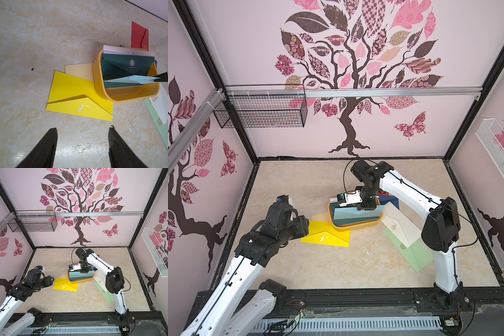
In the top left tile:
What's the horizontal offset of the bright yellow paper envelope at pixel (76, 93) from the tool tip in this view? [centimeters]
It comes to 1.4 cm to the left.
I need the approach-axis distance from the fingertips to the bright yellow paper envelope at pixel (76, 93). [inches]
Still 7.4 in.
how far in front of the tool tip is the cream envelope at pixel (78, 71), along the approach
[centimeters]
The cream envelope at pixel (78, 71): 23.6 cm.
